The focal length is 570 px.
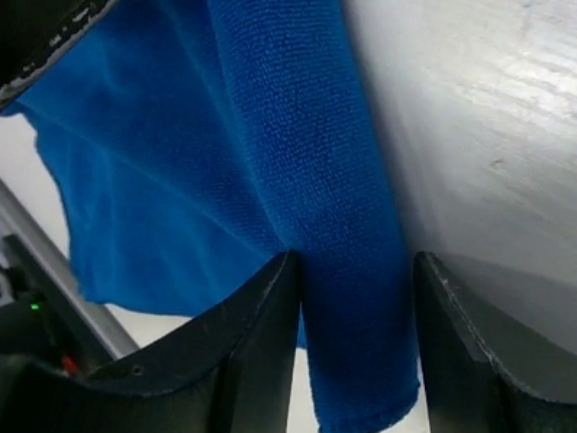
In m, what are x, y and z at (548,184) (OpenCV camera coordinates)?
(0.054, -0.007, 0.112)

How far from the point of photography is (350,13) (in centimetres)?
14.1

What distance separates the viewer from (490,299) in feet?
0.44

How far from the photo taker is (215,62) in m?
0.17

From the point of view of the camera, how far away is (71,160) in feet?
1.01

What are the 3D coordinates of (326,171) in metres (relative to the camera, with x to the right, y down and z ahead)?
(0.010, -0.011, 0.138)

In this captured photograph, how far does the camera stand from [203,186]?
0.19 m

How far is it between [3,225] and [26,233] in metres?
0.07

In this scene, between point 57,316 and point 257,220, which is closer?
point 257,220

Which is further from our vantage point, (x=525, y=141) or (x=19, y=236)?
(x=19, y=236)

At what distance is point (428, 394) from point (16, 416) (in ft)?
0.35

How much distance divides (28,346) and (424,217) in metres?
0.39

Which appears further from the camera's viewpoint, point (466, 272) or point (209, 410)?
point (466, 272)

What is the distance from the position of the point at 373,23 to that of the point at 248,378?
0.09 metres

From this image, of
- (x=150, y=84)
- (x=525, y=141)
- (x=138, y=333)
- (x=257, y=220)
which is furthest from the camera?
(x=138, y=333)

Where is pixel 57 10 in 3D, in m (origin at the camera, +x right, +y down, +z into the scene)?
(-0.052, -0.046, 0.133)

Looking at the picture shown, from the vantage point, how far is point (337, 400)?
0.492ft

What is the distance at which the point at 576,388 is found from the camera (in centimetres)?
6.3

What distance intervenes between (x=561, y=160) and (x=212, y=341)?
75mm

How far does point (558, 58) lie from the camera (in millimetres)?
102

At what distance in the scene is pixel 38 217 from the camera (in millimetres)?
465

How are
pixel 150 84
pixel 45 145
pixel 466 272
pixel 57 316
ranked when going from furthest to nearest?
pixel 57 316, pixel 45 145, pixel 150 84, pixel 466 272

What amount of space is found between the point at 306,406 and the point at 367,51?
14.3 cm
